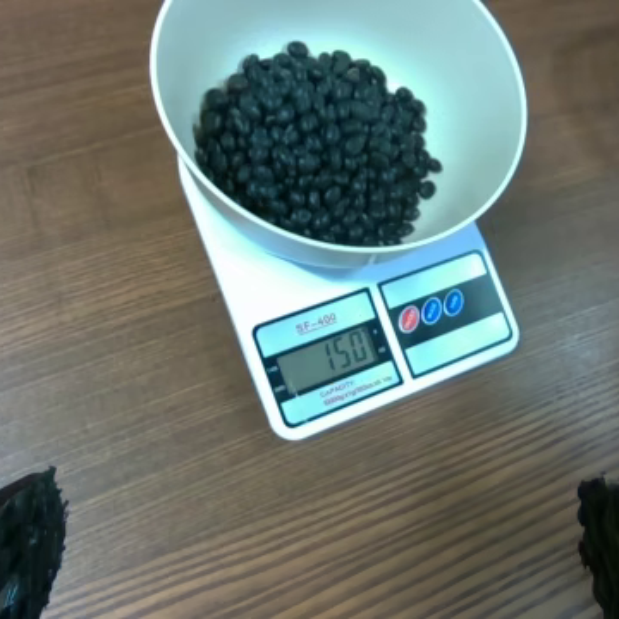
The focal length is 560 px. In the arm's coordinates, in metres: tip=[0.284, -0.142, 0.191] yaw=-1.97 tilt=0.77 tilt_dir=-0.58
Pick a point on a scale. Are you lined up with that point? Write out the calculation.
Scale: at (358, 336)
Where the gripper would land if lowered vertically: (265, 490)
Error right in the picture ~ 0.046 m
Error up in the picture ~ 0.079 m
Picture right, in the arm's axes = (cos(yaw), sin(yaw)) = (cos(-1.97), sin(-1.97)) = (-0.389, -0.921)
Picture up, in the arm's axes = (-sin(yaw), cos(yaw)) = (0.921, -0.389)
Move = error right * picture right + error up * picture up = 0.046 * (-0.389, -0.921) + 0.079 * (0.921, -0.389) = (0.055, -0.073) m
New position = tip + move = (0.284, -0.142) + (0.055, -0.073) = (0.339, -0.215) m
Distance to move = sqrt(0.055**2 + (-0.073)**2) = 0.091 m
Lined up (within 0.02 m)? 0.091 >= 0.02, so no
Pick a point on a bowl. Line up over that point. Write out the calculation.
Bowl: at (434, 42)
Where the gripper would land if lowered vertically: (265, 490)
Error right in the picture ~ 0.076 m
Error up in the picture ~ 0.227 m
Picture right, in the arm's axes = (cos(yaw), sin(yaw)) = (cos(-1.97), sin(-1.97)) = (-0.389, -0.921)
Picture up, in the arm's axes = (-sin(yaw), cos(yaw)) = (0.921, -0.389)
Move = error right * picture right + error up * picture up = 0.076 * (-0.389, -0.921) + 0.227 * (0.921, -0.389) = (0.180, -0.158) m
New position = tip + move = (0.284, -0.142) + (0.180, -0.158) = (0.464, -0.300) m
Distance to move = sqrt(0.180**2 + (-0.158)**2) = 0.240 m
Lined up before moving (within 0.02 m)? 0.240 >= 0.02, so no
